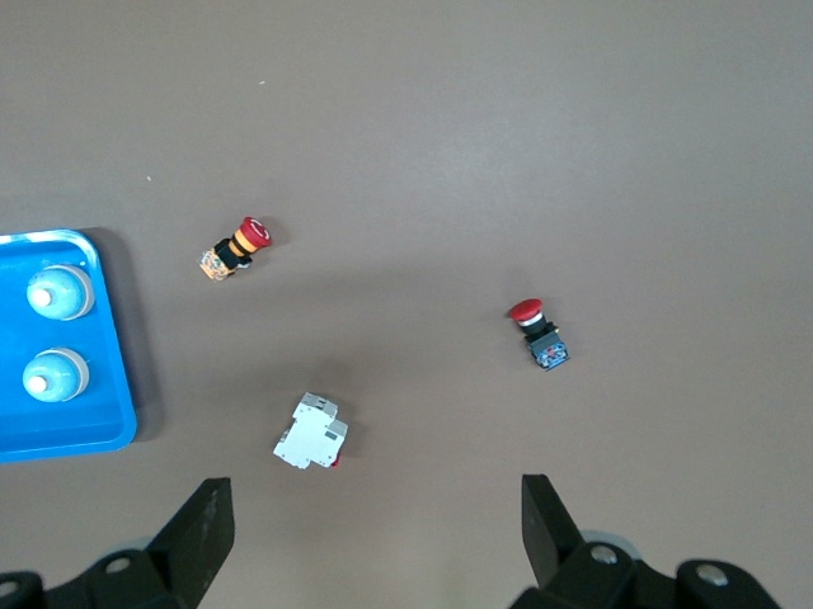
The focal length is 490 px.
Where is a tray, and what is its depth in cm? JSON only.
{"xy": [94, 421], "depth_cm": 60.4}
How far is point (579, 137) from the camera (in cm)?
53.6
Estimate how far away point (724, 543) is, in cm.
62.8
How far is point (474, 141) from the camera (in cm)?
53.8
